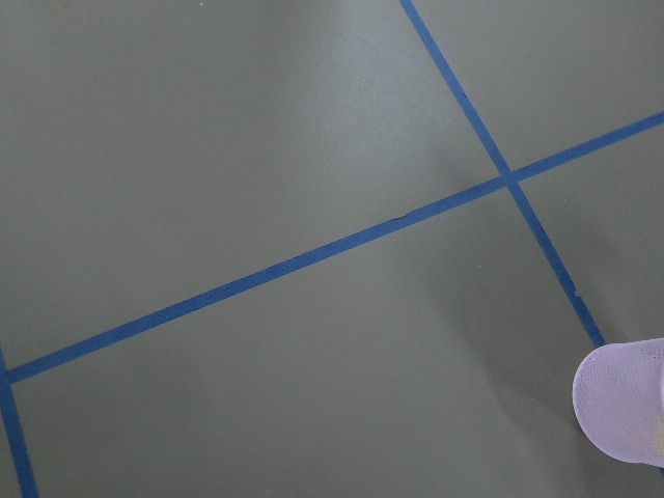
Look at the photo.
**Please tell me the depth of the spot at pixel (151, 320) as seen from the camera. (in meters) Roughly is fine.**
I'd say 0.35 meters.

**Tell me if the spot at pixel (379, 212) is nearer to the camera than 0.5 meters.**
Yes

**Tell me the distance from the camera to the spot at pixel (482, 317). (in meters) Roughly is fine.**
I'd estimate 0.36 meters.

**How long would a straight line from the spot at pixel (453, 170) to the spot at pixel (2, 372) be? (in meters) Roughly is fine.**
~0.36 meters

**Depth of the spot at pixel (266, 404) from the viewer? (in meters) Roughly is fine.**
Estimated at 0.34 meters.

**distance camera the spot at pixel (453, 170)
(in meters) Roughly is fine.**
I'd say 0.39 meters.

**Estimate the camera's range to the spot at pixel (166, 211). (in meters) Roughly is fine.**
I'd say 0.37 meters.

